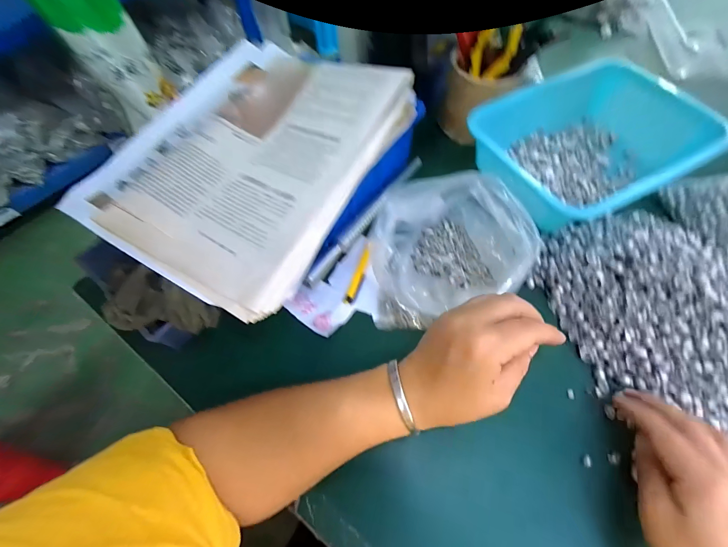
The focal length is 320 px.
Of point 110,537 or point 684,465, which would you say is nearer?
point 110,537

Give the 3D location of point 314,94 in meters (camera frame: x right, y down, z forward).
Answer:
(-0.053, -0.192, 0.343)

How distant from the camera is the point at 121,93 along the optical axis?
104.7cm

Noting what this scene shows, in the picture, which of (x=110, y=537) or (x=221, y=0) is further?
(x=221, y=0)

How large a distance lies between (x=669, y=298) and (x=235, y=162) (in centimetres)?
44.5

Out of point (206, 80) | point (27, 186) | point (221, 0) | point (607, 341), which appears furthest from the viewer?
point (221, 0)

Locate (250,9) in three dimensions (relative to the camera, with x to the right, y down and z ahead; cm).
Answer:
(-50.2, -116.2, 141.5)

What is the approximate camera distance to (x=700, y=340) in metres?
0.293

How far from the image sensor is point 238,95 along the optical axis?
1.198 ft

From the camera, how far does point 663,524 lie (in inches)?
8.47

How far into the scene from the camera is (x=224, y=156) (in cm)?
32.3

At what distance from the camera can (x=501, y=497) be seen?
268 mm

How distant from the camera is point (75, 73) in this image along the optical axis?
1.094m

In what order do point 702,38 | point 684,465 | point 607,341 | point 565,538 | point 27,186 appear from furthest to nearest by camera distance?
point 27,186 > point 702,38 > point 607,341 > point 565,538 > point 684,465

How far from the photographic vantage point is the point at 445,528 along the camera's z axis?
26.0 cm

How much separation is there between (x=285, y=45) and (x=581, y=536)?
189.4 centimetres

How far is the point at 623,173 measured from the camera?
426mm

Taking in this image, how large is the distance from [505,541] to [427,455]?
0.082 meters

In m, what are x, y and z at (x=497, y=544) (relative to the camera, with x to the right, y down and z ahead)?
(0.106, 0.214, 0.254)

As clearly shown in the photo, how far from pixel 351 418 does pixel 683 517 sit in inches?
8.89

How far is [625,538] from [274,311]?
33.0 centimetres

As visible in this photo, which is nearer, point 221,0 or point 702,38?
point 702,38

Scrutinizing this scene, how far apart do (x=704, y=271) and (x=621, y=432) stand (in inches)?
6.97
